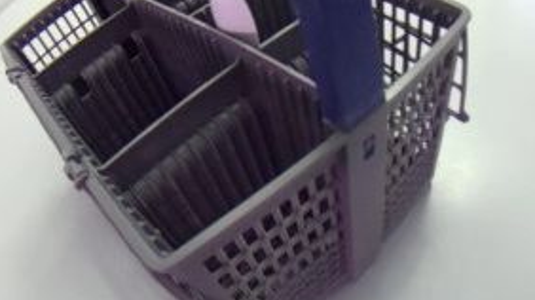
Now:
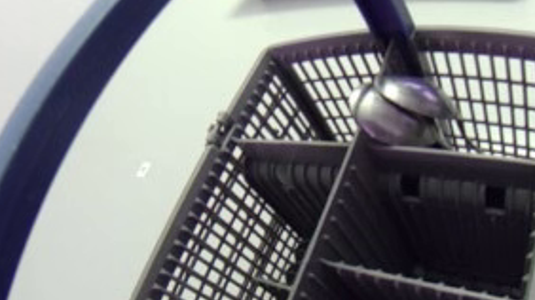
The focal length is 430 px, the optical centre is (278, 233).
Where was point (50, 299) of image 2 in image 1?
out of view
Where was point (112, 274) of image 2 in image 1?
out of view
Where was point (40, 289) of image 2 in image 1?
out of view
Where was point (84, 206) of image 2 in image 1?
out of view
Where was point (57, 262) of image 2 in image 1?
out of view
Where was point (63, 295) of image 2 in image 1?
out of view
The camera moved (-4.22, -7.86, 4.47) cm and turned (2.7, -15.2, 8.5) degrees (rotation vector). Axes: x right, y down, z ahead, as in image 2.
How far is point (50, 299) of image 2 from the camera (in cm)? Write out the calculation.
Same point in image 1: out of view, so can't triangulate
Depth ≈ 42.1 cm
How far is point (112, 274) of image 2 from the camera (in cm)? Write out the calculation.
Same point in image 1: out of view, so can't triangulate
Depth ≈ 38.2 cm
